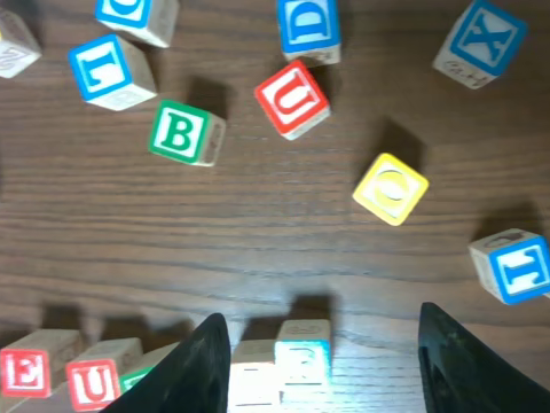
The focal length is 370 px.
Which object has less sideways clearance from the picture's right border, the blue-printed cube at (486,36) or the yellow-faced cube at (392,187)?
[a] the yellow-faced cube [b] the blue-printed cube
b
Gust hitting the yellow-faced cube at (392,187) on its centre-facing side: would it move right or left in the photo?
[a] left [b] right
b
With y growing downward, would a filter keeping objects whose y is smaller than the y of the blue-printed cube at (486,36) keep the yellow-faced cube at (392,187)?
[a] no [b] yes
a
